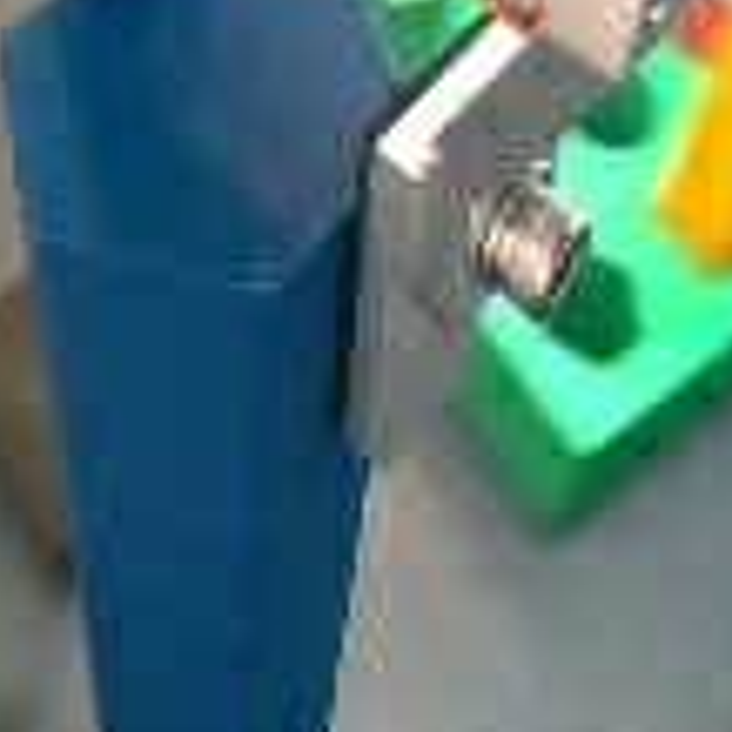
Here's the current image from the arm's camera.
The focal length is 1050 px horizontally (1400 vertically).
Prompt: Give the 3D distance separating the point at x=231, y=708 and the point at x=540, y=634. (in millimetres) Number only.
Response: 311

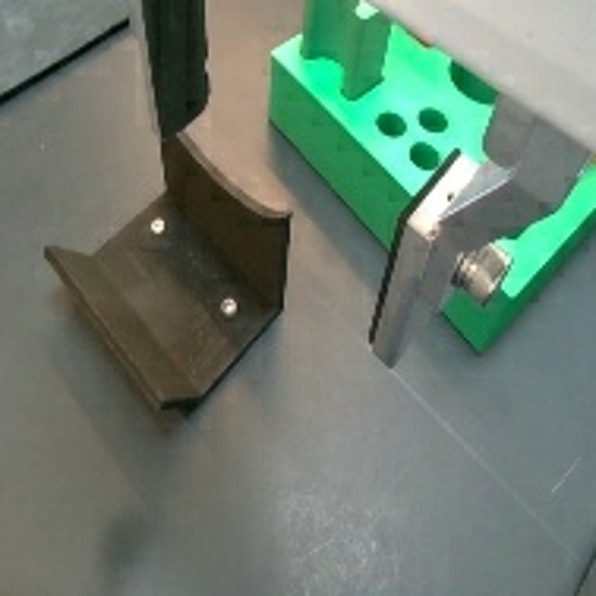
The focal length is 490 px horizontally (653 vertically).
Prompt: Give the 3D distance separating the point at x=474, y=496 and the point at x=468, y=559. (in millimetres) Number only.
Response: 29

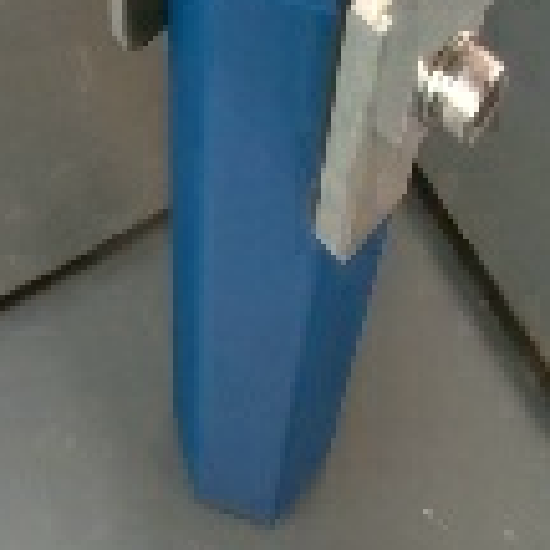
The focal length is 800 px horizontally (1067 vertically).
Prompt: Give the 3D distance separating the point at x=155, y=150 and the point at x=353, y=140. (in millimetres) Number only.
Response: 161

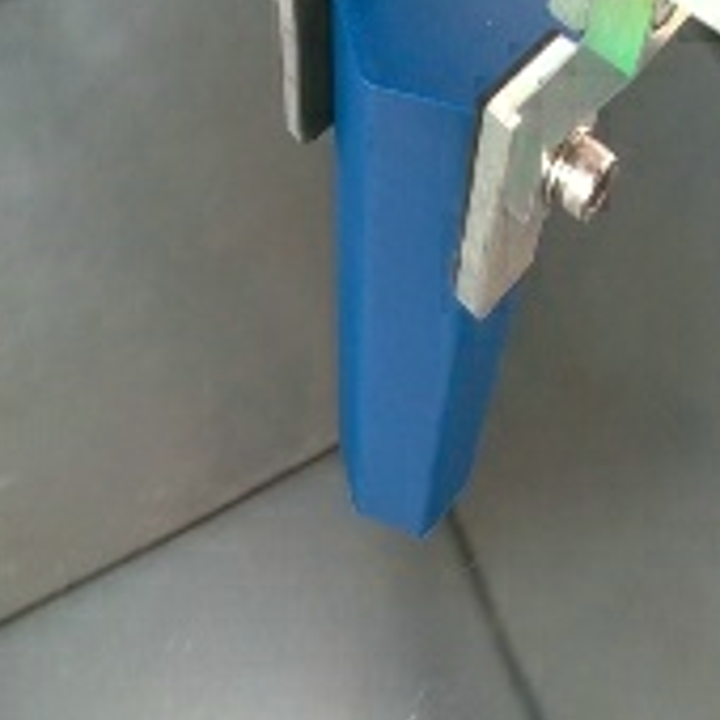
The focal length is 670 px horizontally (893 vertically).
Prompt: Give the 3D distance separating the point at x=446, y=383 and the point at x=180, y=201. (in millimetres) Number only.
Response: 195

